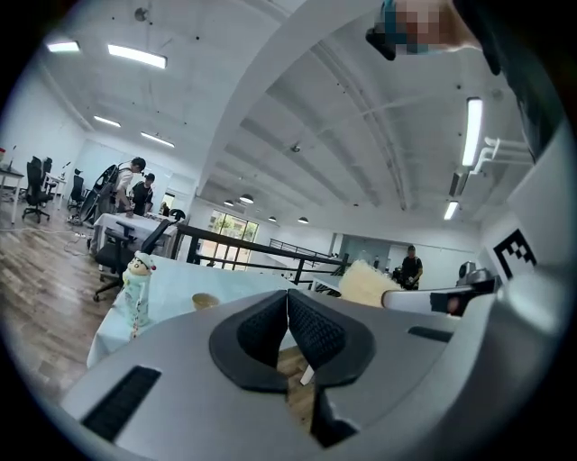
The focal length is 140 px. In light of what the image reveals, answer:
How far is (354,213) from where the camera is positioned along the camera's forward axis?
18.431 feet

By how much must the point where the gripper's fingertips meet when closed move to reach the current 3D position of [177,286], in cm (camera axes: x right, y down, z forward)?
(-54.1, 24.7, 41.3)

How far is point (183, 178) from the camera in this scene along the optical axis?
4151 mm

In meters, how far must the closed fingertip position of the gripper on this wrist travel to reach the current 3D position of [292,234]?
6.537

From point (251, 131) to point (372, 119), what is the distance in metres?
2.728

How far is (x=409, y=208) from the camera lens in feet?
14.289

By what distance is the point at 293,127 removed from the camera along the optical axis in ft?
9.000

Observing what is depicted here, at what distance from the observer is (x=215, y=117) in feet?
8.956

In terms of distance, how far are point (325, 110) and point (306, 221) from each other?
470.7cm

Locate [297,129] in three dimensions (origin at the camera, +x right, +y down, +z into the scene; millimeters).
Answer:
(264, -2238, 2760)

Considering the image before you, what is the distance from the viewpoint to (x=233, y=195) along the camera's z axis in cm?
600.4

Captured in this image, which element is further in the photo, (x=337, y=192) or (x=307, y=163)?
(x=337, y=192)

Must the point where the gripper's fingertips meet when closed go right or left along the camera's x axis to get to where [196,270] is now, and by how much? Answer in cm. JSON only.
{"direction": "left", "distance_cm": 62.2}

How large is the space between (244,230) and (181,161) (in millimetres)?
3788

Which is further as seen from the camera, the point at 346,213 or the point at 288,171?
the point at 346,213

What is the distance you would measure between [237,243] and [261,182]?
16.995 ft

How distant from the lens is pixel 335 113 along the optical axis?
6.654 feet

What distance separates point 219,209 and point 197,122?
353.5 cm

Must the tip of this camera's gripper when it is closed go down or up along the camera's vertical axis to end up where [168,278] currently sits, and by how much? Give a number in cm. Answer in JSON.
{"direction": "down", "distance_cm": 22.5}

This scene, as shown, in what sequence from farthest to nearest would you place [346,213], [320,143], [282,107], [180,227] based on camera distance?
[346,213], [320,143], [282,107], [180,227]

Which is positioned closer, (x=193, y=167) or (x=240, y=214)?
(x=193, y=167)

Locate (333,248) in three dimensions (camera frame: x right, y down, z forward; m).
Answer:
(2.071, 1.051, 5.814)

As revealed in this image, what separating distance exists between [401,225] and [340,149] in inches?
157.50

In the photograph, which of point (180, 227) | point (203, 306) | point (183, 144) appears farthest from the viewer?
point (183, 144)

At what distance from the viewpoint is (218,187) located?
223.39 inches

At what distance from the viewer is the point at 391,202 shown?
4.560 meters

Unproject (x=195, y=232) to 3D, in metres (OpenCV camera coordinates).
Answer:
(-0.763, 0.062, 1.010)
